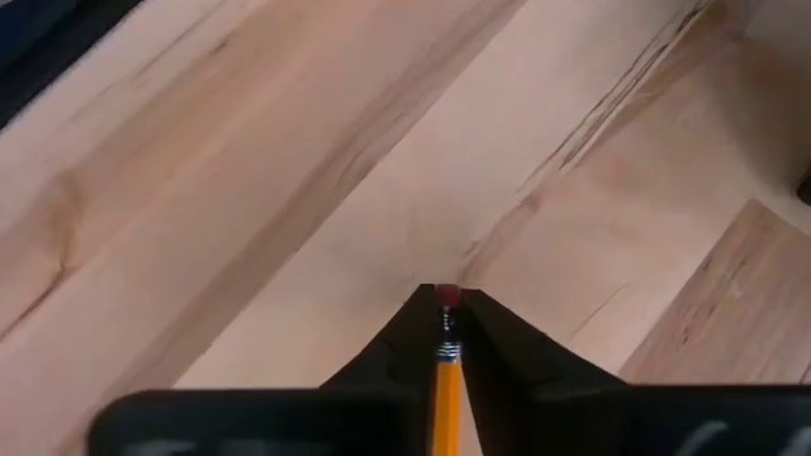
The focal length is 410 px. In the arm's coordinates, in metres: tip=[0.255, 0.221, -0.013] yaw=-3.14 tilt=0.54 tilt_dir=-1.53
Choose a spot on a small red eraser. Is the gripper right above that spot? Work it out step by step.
Small red eraser: at (449, 291)
Where the gripper would land: (453, 301)
Error right in the image ~ -0.002 m
Error up in the image ~ 0.003 m
Image right, in the arm's axes = (cos(yaw), sin(yaw)) = (cos(-3.14), sin(-3.14)) = (-1.000, -0.002)
Image up, in the arm's axes = (-sin(yaw), cos(yaw)) = (0.002, -1.000)
Move = error right * image right + error up * image up = -0.002 * (-1.000, -0.002) + 0.003 * (0.002, -1.000) = (0.002, -0.003) m
Goal = tip + move = (0.255, 0.221) + (0.002, -0.003) = (0.257, 0.218) m
Distance to move = sqrt(0.002**2 + (-0.003)**2) = 0.004 m
Lined up (within 0.02 m)? 0.004 < 0.02, so yes
